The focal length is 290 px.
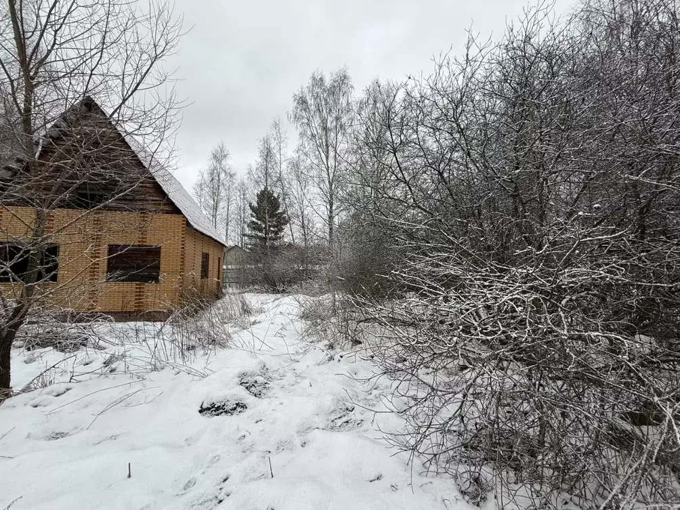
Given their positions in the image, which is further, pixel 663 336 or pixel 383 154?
pixel 383 154

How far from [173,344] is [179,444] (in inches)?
96.3

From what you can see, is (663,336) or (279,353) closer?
(663,336)

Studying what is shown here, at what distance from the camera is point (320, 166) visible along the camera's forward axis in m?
18.0

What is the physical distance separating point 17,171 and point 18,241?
88 centimetres

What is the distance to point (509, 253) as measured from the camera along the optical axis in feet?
9.82

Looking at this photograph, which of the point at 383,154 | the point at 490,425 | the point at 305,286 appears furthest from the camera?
the point at 305,286

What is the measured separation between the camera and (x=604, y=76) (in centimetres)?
321

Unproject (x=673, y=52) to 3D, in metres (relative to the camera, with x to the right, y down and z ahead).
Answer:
(3.13, -1.90, 2.72)

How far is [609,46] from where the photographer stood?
3.54 m

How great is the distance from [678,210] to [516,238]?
136 centimetres

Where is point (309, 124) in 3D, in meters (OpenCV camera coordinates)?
(-1.88, -8.09, 18.09)

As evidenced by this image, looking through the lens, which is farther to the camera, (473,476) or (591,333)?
(473,476)

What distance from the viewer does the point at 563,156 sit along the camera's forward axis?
3.26 metres

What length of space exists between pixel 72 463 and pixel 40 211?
2608mm

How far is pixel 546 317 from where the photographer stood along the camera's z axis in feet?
6.47

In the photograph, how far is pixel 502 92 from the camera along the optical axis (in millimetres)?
4414

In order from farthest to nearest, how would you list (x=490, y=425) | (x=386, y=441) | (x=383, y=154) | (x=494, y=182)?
1. (x=383, y=154)
2. (x=494, y=182)
3. (x=386, y=441)
4. (x=490, y=425)

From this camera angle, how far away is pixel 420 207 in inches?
181

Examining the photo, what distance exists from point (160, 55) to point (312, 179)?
15021 mm

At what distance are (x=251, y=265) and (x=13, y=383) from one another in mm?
15154

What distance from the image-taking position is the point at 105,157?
395cm

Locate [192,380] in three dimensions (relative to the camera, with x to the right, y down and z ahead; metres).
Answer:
(-1.84, 1.57, 3.68)
